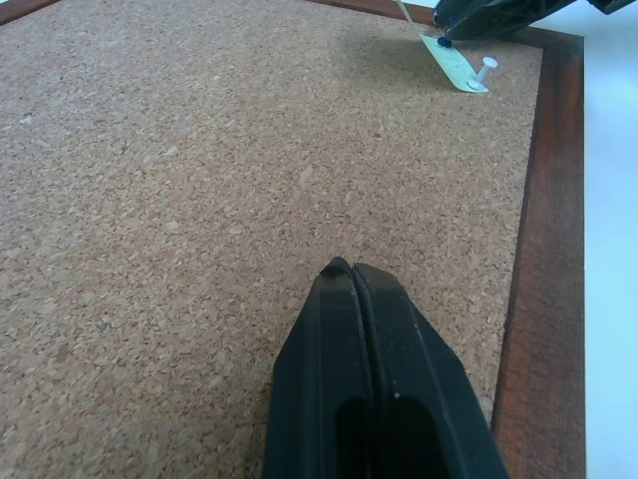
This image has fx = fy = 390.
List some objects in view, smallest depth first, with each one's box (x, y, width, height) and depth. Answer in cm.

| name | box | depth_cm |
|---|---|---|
| cork board | [0, 0, 541, 479] | 12.8 |
| white push pin | [468, 57, 30, 35] | 17.0 |
| light green paper | [420, 34, 67, 59] | 18.0 |

